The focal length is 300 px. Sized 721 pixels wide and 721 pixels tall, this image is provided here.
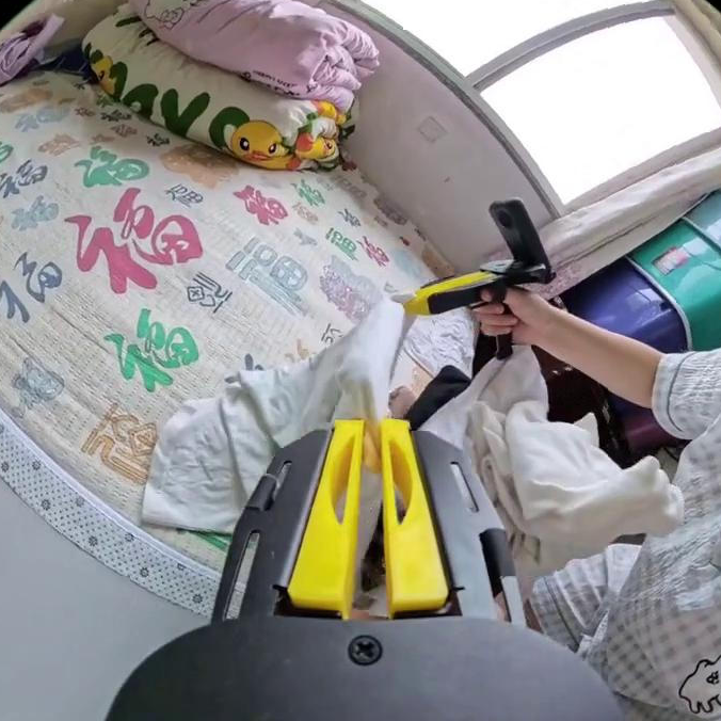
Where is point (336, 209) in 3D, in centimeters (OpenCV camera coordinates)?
(-8.0, -49.0, 91.7)

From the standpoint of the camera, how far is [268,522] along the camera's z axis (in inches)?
2.79

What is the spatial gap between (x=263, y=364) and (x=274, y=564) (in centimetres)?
42.3

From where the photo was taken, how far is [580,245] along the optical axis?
990 mm

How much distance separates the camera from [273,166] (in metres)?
0.774

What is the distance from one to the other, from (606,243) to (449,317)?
0.780m

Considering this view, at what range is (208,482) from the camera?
0.318 meters

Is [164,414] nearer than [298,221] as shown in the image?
Yes

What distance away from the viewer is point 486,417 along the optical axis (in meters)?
0.332

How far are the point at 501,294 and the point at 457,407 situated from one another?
0.149 m

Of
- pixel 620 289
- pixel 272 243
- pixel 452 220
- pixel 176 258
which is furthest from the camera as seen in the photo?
pixel 452 220

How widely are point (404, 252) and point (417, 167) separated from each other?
44.5cm

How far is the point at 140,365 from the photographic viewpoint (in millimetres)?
330

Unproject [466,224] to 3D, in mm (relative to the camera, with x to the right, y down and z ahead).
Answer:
(470, -635, 1262)

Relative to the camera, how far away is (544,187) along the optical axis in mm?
1169

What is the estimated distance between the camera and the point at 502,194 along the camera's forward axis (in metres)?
1.135

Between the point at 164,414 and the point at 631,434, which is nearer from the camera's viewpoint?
the point at 164,414

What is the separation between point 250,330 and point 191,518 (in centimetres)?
29.7

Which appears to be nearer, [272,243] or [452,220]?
[272,243]

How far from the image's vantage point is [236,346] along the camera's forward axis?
0.442 metres

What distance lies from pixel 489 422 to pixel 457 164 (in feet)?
4.057

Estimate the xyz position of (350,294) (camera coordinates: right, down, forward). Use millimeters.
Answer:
(-25, -157, 715)

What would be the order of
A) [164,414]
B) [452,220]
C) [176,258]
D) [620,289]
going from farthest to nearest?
1. [452,220]
2. [620,289]
3. [176,258]
4. [164,414]
